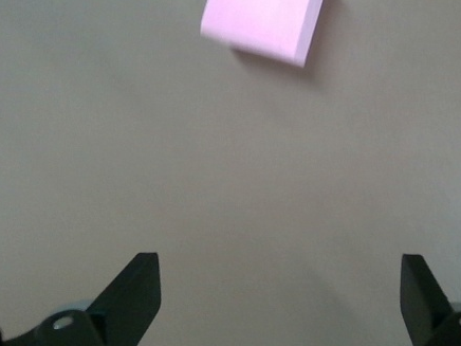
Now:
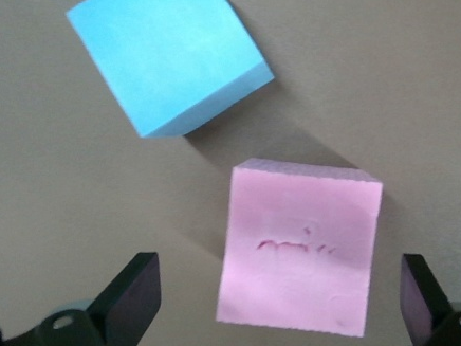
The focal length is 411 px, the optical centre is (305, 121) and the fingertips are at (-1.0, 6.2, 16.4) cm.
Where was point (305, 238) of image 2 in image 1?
out of view
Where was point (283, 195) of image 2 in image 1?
out of view
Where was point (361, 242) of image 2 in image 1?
out of view
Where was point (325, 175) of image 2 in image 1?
out of view
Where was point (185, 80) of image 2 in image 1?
out of view
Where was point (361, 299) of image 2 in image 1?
[297, 25]
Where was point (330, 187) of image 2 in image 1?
out of view
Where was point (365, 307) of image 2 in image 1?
[298, 36]
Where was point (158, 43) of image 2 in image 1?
out of view
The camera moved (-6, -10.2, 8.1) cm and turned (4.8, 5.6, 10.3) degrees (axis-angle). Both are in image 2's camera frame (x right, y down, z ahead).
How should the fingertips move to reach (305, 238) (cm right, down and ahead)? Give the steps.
In image 1: out of view, so can't triangulate
Depth ~ 16.4 cm
Right of the camera = (x - centre x) * depth / focal length = (305 - 305) * 16.4 / 411 = 0.0 cm
Down from the camera = (y - centre y) * depth / focal length = (238 - 121) * 16.4 / 411 = 4.7 cm
From the fingertips = (right, down, depth) - fingertips = (0.0, 4.7, 16.4) - (-1.0, 6.2, 16.4) = (1.0, -1.5, 0.0) cm
Between the fingers? maybe
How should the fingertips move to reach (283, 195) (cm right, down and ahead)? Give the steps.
In image 1: out of view, so can't triangulate
Depth ~ 16.5 cm
Right of the camera = (x - centre x) * depth / focal length = (283 - 305) * 16.5 / 411 = -0.9 cm
Down from the camera = (y - centre y) * depth / focal length = (195 - 121) * 16.5 / 411 = 3.0 cm
From the fingertips = (right, down, depth) - fingertips = (-0.9, 3.0, 16.5) - (-1.0, 6.2, 16.4) = (0.1, -3.2, 0.1) cm
Between the fingers? no
